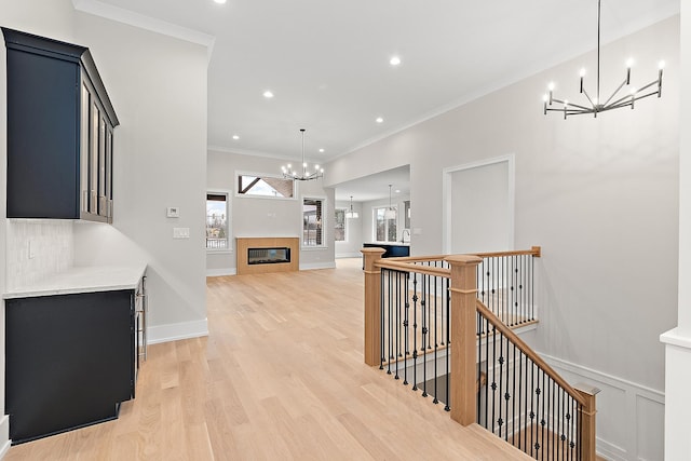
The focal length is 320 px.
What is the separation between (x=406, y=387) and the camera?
2523 mm

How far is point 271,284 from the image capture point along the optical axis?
721 centimetres

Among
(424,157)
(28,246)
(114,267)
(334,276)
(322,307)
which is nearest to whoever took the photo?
(28,246)

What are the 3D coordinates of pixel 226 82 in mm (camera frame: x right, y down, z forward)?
(-1796, -2226, 4867)

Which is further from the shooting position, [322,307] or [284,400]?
[322,307]

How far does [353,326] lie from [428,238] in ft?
8.86

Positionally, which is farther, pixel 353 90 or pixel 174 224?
pixel 353 90

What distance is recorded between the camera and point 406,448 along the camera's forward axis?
71.2 inches

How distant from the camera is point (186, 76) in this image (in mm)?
3584

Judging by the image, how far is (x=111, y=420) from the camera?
205 cm

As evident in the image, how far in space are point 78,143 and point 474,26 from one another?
3807 mm

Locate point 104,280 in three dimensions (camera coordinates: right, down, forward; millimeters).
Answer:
(-1653, 340, 2215)

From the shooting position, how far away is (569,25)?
351 centimetres

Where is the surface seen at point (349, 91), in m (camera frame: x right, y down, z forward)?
(0.06, -2.23, 5.19)

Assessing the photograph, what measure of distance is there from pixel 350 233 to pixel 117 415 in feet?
45.0

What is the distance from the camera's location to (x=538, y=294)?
4.39 metres

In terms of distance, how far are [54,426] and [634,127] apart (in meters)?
5.56

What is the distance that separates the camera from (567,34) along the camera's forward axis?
12.0 feet

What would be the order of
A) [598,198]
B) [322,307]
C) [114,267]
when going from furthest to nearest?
[322,307] → [598,198] → [114,267]

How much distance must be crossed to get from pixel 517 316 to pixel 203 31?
5309 mm

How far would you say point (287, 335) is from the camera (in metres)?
3.71

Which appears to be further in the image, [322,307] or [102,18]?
[322,307]

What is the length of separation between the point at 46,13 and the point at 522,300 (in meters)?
5.78
